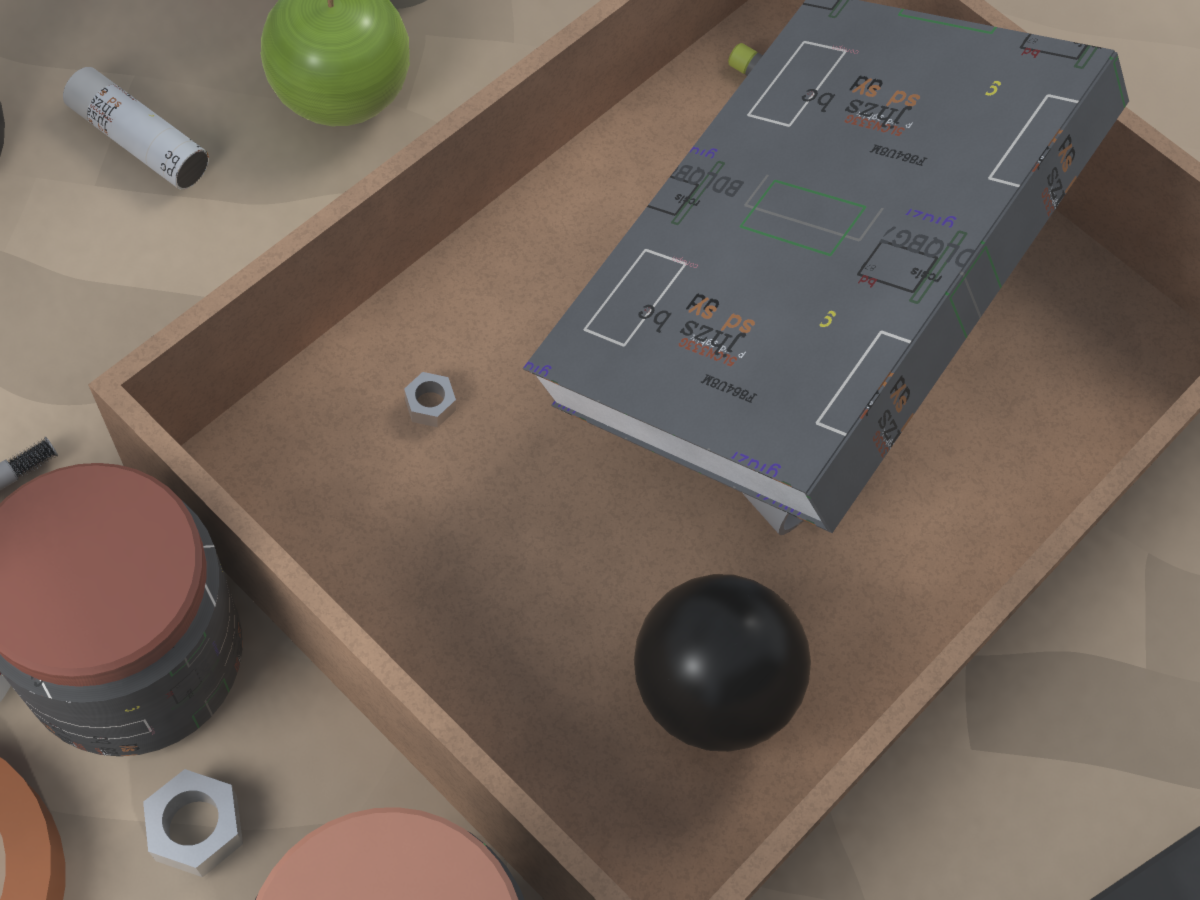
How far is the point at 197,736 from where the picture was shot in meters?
0.632

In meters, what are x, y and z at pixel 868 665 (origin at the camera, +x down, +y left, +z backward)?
(0.087, -0.108, -0.662)

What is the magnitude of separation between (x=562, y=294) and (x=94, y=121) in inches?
8.85

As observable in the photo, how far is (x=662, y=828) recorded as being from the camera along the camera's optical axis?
62.7 centimetres

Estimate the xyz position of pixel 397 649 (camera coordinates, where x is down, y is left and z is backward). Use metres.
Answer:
(0.079, 0.080, -0.650)

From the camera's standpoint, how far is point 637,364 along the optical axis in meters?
0.610

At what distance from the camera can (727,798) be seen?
0.634m

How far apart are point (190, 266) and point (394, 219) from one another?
0.102 m

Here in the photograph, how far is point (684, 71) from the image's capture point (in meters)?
0.786

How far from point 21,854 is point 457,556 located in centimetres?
19.8

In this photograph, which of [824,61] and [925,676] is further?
[824,61]

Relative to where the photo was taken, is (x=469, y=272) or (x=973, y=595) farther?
(x=469, y=272)

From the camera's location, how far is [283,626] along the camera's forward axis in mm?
644

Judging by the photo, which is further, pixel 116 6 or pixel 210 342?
pixel 116 6

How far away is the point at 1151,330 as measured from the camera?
74.2 centimetres

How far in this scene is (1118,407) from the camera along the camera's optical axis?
2.372ft

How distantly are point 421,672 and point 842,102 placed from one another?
0.277 metres
